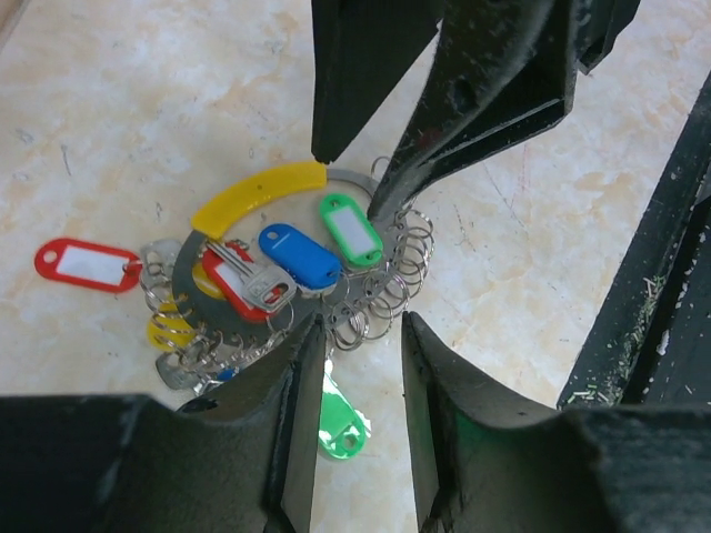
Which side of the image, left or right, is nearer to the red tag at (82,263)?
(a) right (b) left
b
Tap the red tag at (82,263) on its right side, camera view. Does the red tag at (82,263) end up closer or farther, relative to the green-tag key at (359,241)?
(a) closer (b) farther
b
